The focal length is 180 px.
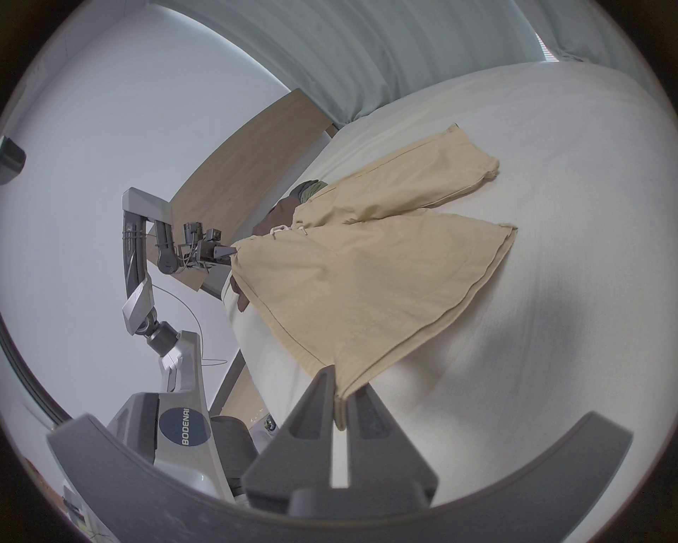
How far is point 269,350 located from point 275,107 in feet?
4.69

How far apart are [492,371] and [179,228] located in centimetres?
118.6

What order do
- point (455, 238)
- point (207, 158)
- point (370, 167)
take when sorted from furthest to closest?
1. point (207, 158)
2. point (370, 167)
3. point (455, 238)

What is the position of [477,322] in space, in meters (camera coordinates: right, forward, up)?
(0.126, 0.139, -0.045)

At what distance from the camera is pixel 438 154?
0.25m

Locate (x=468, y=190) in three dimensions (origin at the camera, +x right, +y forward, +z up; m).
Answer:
(0.180, 0.207, 0.112)

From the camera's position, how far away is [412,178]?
0.818ft

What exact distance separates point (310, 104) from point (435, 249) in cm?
151.9

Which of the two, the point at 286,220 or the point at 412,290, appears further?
the point at 286,220

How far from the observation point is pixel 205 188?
80.4 centimetres

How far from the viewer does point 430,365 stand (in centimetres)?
14.7

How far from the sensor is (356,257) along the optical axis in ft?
0.87

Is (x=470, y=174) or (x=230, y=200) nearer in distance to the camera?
(x=470, y=174)

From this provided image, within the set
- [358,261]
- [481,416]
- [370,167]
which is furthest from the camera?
[370,167]

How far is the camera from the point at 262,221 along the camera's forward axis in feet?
2.10

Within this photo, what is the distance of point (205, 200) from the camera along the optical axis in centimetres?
81.3

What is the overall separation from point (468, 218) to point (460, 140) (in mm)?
195

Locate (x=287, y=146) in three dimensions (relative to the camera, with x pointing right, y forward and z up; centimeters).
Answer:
(-32.6, 102.9, 81.7)

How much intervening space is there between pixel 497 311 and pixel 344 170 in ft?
1.96

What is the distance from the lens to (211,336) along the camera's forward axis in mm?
962

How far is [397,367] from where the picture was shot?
167 millimetres

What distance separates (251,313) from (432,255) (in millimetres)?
452
